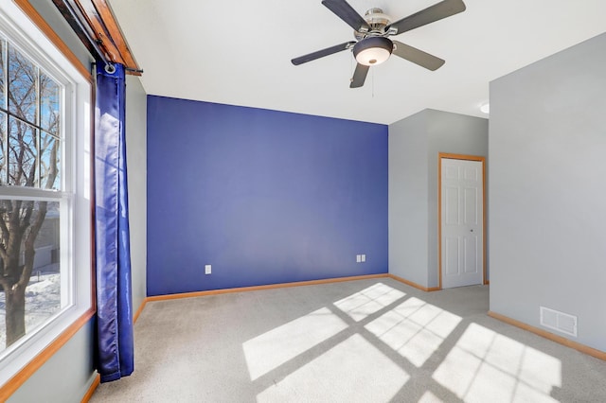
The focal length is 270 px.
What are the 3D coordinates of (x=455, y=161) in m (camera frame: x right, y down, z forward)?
(2.34, -0.62, 4.17)

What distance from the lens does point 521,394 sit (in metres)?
1.79

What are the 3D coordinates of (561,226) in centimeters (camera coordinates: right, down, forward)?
(237, 23, 250)

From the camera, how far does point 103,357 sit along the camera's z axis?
184cm

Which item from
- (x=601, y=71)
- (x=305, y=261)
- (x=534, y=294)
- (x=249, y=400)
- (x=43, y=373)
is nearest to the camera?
(x=43, y=373)

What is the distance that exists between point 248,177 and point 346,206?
167 centimetres

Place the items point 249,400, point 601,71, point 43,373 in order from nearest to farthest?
point 43,373 < point 249,400 < point 601,71

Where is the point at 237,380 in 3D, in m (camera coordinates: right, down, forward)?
(-0.46, 1.26, 1.92)

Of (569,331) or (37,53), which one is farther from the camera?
(569,331)

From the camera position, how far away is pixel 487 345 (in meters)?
2.39

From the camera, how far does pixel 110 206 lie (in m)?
1.85

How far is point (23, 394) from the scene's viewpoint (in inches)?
45.9

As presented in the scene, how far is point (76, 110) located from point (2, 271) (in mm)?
1087

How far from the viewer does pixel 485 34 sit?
88.7 inches

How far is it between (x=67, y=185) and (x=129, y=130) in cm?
118

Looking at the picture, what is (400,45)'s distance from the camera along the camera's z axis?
1.92m

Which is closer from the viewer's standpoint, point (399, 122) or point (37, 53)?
point (37, 53)

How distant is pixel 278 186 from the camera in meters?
4.12

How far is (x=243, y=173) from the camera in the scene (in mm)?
3949

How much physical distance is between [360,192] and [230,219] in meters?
2.17

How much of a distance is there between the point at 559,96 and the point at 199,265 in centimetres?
438

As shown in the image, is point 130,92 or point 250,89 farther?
point 250,89

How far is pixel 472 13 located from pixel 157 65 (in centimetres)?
283
